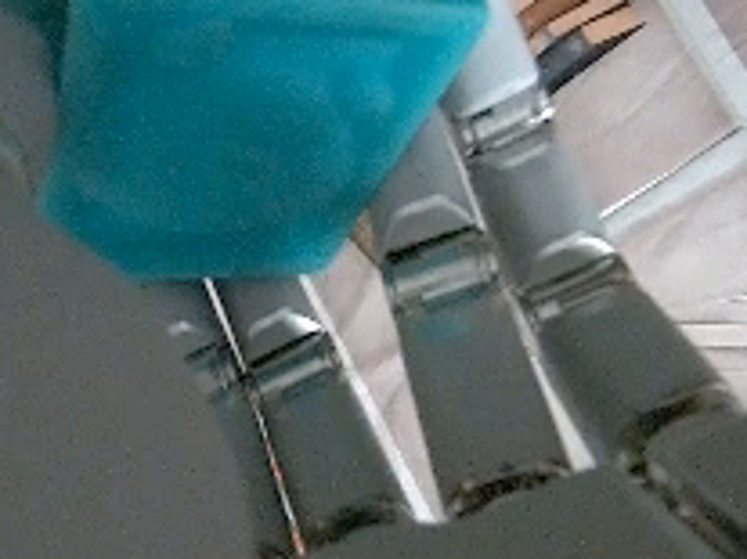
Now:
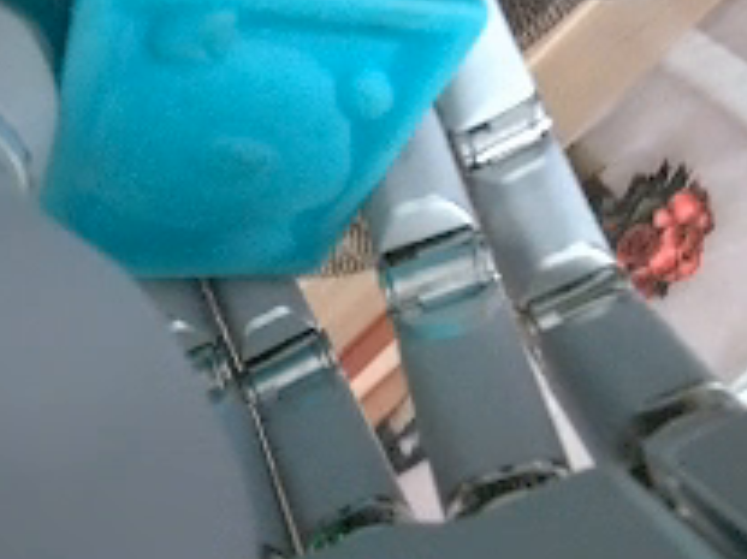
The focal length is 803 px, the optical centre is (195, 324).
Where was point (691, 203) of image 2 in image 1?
out of view
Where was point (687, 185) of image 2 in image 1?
out of view
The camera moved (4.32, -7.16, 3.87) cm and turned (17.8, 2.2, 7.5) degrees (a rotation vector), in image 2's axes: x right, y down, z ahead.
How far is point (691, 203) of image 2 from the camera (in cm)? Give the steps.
Match in image 1: out of view, so can't triangulate
Estimated depth ~ 51.2 cm
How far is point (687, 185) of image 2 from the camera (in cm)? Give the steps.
Match in image 1: out of view, so can't triangulate
Estimated depth ~ 51.5 cm
